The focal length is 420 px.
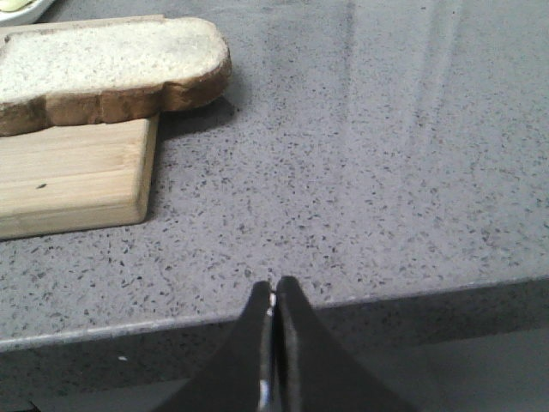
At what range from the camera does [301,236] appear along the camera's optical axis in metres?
0.179

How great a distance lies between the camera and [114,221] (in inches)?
7.26

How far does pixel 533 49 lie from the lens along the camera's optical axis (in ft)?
1.037

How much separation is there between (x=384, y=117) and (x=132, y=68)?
14.7 centimetres

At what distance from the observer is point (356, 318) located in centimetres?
15.8

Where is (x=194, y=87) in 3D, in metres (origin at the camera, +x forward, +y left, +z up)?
(0.226, 0.041, 0.058)

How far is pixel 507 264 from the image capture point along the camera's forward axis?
16.4 cm

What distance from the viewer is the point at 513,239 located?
0.569 ft

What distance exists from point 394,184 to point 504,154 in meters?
0.064

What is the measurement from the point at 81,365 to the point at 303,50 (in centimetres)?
26.8

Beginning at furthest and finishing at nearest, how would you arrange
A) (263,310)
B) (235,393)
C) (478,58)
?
(478,58), (263,310), (235,393)

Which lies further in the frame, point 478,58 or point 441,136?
point 478,58

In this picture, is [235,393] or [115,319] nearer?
[235,393]

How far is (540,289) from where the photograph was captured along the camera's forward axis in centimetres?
16.1

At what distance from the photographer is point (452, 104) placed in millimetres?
258

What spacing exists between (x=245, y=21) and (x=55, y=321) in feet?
1.049

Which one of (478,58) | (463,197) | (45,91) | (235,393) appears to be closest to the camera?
(235,393)

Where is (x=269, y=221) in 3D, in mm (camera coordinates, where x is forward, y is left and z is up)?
(187, 1, -11)

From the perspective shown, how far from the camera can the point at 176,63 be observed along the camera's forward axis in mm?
239

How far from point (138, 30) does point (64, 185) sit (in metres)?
0.140

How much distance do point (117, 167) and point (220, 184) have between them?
48mm

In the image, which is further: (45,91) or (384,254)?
(45,91)

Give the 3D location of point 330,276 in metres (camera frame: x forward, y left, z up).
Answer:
(0.162, -0.023, -0.031)
